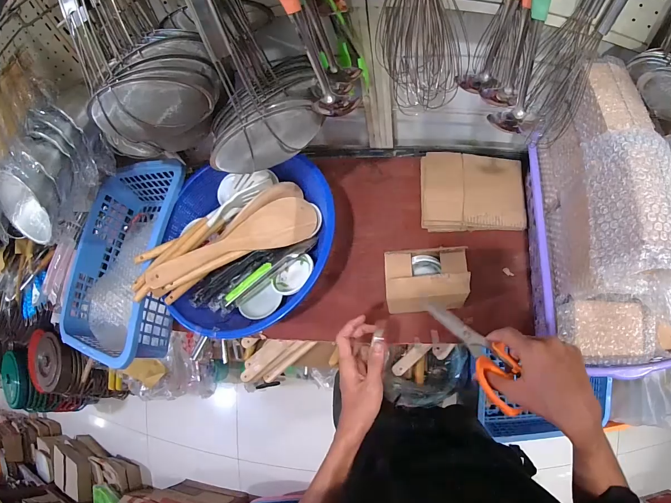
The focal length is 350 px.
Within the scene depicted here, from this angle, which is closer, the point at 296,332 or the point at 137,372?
the point at 296,332

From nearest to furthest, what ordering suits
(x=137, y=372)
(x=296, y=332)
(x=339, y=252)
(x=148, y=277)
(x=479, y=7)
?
(x=479, y=7), (x=148, y=277), (x=296, y=332), (x=339, y=252), (x=137, y=372)

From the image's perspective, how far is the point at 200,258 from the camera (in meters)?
0.549

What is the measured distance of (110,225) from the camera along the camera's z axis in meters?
0.750

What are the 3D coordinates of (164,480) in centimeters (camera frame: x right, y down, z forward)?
(-95.5, 110.6, 131.7)

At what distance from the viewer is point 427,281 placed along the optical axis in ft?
1.622

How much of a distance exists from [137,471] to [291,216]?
1786 millimetres

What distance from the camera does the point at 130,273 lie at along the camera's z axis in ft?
2.258

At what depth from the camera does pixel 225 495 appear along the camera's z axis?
1229 mm

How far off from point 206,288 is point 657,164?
2.328ft

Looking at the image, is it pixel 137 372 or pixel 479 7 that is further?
pixel 137 372

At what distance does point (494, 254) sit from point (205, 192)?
605mm

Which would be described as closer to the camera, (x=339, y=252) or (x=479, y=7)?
(x=479, y=7)

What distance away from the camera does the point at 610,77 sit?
0.301 meters

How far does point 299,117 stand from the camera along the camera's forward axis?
1.379 feet

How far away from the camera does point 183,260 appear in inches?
21.25

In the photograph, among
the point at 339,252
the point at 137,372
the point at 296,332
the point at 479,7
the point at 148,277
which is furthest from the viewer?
the point at 137,372

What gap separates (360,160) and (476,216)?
0.280 m

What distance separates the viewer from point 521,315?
54.8 cm

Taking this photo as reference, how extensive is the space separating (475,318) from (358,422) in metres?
0.313

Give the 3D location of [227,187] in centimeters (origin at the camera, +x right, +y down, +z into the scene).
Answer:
(-21.0, -12.3, 63.5)

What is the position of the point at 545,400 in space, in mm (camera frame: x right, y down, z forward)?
(197, 143, 261)

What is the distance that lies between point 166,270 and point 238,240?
0.135 meters
